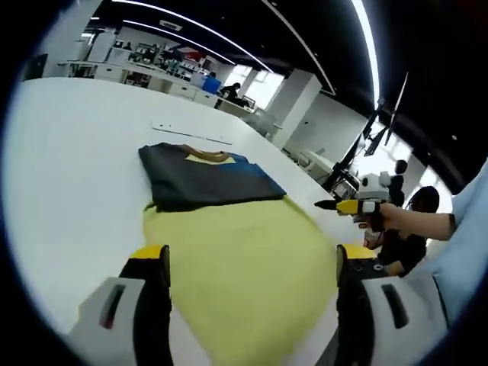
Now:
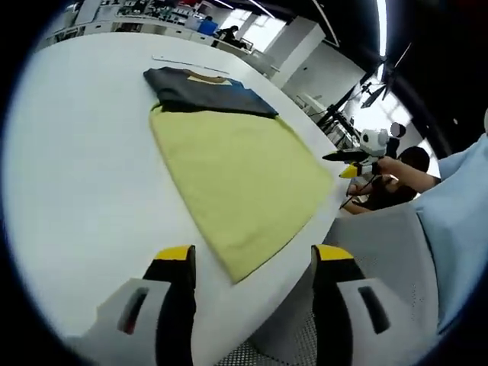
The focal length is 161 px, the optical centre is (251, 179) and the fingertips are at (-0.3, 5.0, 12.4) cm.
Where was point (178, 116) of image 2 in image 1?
[175, 218]
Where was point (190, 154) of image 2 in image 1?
[191, 273]
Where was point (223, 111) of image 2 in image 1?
[226, 204]
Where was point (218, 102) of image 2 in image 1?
[220, 192]
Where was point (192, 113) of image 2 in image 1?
[192, 212]
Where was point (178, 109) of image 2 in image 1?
[176, 209]
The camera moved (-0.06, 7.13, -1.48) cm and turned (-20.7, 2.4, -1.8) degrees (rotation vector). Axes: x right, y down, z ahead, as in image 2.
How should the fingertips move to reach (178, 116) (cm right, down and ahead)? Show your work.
Match in image 1: (175, 218)
Lens distortion: too large to triangulate
Depth ≈ 20.5 cm
Right of the camera ≈ -10.8 cm
Down from the camera ≈ -9.2 cm
From the fingertips = (right, down, depth) - fingertips = (-10.8, -9.2, 20.5) - (-0.3, 5.0, 12.4) = (-10.5, -14.2, 8.1) cm
Would the fingertips close on that exact spot? no
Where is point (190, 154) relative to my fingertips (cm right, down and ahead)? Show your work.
Match in image 1: (191, 273)
Lens distortion: too large to triangulate
Depth ≈ 17.9 cm
Right of the camera ≈ -7.3 cm
Down from the camera ≈ -2.9 cm
From the fingertips = (right, down, depth) - fingertips = (-7.3, -2.9, 17.9) - (-0.3, 5.0, 12.4) = (-7.0, -7.9, 5.5) cm
Would the fingertips close on that exact spot? no
